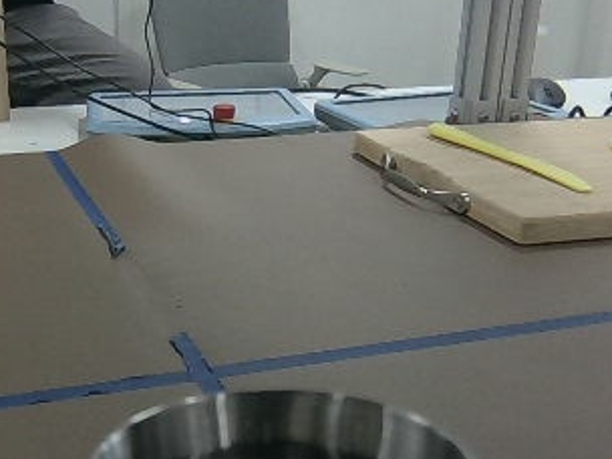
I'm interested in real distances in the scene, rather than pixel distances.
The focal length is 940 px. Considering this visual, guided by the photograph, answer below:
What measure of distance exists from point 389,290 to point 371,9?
2567mm

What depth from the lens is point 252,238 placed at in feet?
1.869

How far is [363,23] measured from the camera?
2.964m

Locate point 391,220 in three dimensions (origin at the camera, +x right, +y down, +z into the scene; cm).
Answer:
(5.5, -0.6, 61.6)

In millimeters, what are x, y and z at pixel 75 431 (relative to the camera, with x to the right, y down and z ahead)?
(-88, 78, 349)

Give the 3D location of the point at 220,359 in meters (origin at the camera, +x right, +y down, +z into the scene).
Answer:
(-0.038, 0.058, 0.413)

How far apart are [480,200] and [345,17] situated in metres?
2.406

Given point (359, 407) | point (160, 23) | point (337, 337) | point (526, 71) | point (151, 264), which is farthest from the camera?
point (160, 23)

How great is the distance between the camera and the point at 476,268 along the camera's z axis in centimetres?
53.9

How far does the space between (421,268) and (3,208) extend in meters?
0.275

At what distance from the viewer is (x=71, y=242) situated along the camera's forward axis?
0.547 metres

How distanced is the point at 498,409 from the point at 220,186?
0.337 metres

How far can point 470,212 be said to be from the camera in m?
0.618

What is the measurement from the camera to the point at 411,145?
731 millimetres

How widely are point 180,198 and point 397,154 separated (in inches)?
6.72

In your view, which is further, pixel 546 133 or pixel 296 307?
pixel 546 133

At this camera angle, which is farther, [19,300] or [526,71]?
[526,71]

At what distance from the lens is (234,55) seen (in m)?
2.580

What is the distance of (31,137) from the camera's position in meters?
1.214

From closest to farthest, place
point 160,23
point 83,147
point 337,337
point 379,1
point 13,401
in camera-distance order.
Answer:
point 13,401 → point 337,337 → point 83,147 → point 160,23 → point 379,1

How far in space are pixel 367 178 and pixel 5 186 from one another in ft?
0.868

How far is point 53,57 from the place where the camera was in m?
1.553

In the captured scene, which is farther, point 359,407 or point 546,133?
point 546,133
